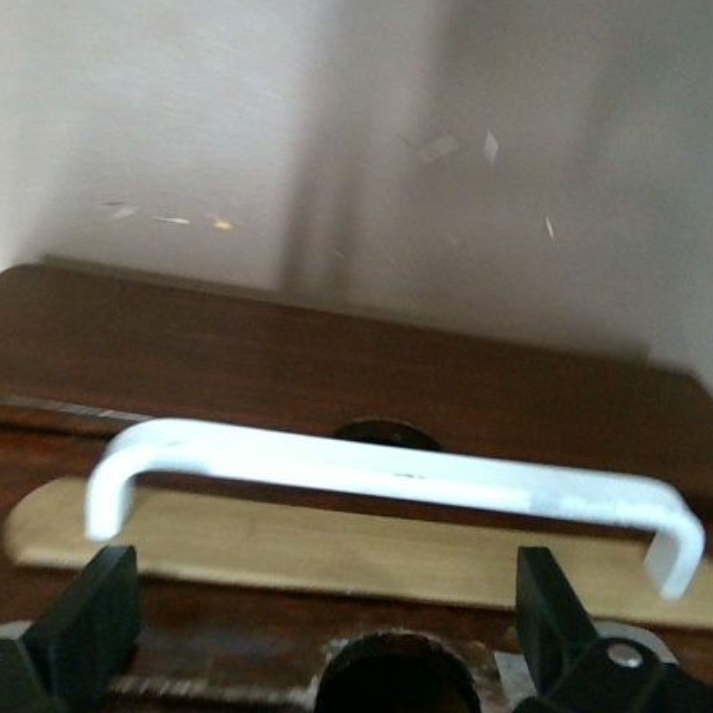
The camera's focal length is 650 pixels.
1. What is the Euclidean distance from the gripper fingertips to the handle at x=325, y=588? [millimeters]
6 mm
